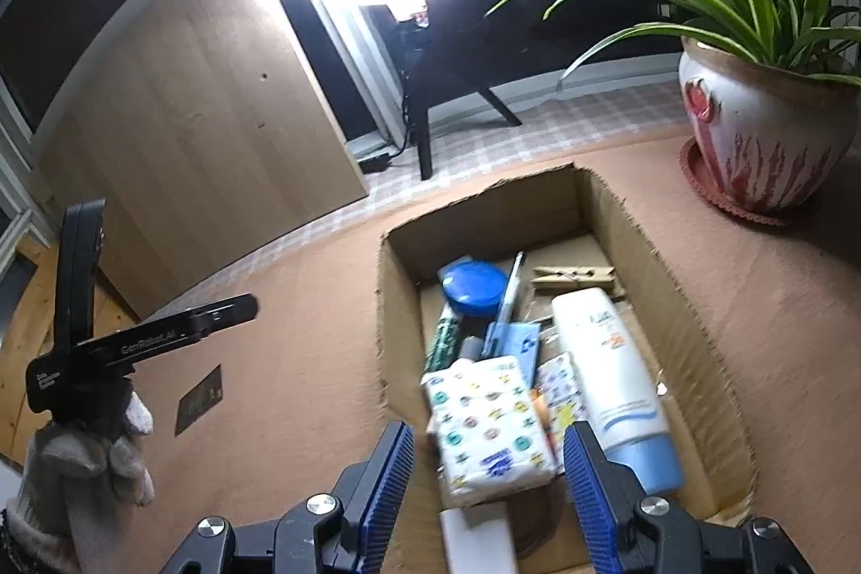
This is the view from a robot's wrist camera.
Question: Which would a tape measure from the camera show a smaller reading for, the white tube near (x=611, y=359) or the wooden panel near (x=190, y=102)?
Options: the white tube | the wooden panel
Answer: the white tube

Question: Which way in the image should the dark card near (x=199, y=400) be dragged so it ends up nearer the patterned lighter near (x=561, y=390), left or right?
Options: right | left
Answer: right

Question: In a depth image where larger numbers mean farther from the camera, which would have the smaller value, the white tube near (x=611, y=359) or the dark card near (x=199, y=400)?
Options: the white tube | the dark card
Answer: the white tube

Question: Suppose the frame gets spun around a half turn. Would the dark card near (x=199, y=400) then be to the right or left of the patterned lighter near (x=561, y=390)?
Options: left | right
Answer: right

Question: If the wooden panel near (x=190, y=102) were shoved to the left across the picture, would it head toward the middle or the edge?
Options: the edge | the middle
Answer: the edge

